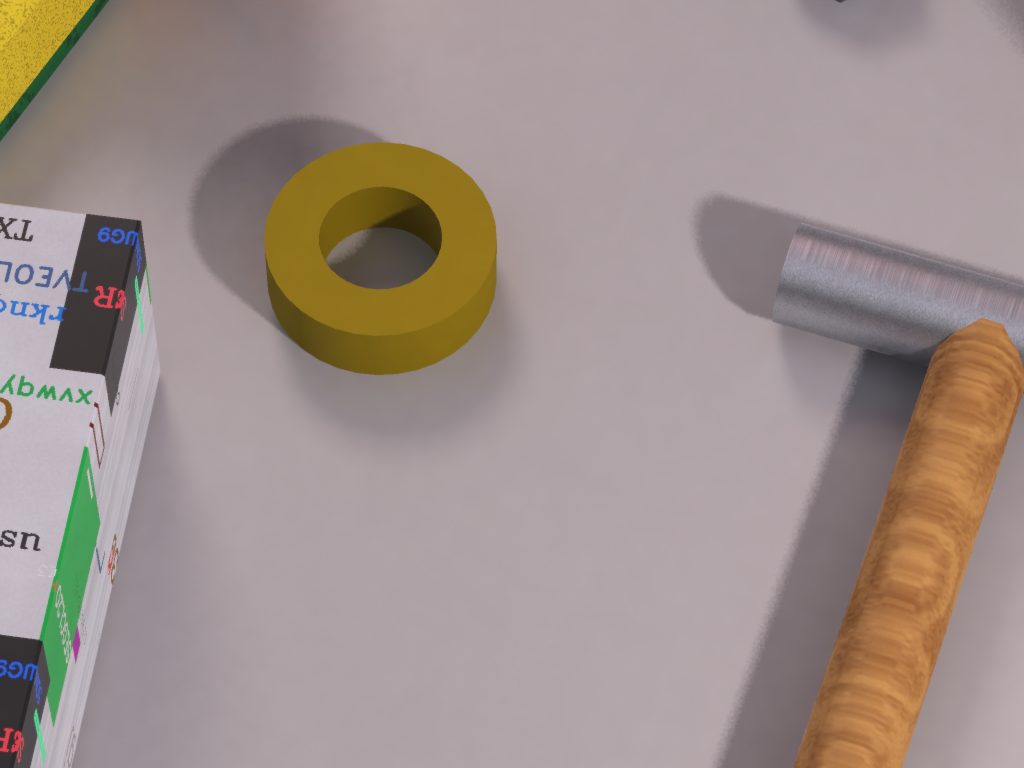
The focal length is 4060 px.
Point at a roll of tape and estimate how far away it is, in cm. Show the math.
Location: (390, 315)
Edges: (266, 265), (496, 252)
Size in the image = sqrt((496 - 266)^2 + (265 - 252)^2) = 230 px
True size: about 5.9 cm
Depth = focal length * true size / size in the image = 4060 * 5.9 / 230 = 104.1 cm
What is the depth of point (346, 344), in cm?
104.2
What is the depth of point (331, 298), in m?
1.042
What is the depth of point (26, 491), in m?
0.950
